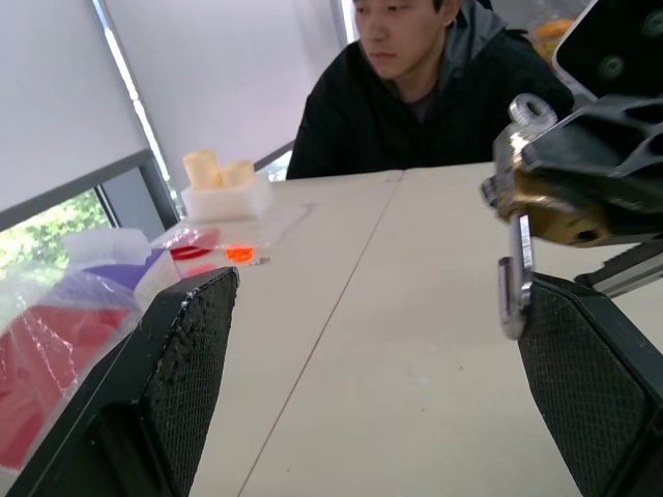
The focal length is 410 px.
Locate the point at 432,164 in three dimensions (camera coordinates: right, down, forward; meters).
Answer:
(0.211, -0.179, 0.849)

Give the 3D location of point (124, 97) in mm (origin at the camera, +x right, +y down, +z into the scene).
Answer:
(-438, -324, 859)

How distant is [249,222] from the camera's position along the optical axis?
2.238 ft

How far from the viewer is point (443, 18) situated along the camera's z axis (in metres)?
0.74

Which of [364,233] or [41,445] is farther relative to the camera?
[364,233]

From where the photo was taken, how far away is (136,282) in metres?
0.36

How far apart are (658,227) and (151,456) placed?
12.6 cm

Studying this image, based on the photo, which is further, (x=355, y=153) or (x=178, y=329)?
(x=355, y=153)

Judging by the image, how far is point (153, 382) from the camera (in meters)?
0.06

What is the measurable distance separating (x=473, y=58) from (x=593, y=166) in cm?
81.0

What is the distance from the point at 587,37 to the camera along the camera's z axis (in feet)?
0.49

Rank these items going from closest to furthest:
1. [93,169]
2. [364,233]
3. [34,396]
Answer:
[34,396]
[364,233]
[93,169]

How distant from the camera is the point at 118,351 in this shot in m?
0.07

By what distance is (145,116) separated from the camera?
898 mm

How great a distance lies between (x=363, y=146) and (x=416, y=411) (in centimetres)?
67.7

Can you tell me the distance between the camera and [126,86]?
2.829 ft

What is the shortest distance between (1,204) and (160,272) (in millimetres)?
439

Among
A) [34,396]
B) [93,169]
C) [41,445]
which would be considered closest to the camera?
[41,445]

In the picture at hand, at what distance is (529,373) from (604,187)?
4.5cm

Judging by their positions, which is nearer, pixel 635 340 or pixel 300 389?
pixel 635 340

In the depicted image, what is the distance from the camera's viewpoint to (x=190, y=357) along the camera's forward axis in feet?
0.23

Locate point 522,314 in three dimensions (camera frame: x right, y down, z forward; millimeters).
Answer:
(41, 14, 87)

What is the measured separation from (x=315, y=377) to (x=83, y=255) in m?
0.25
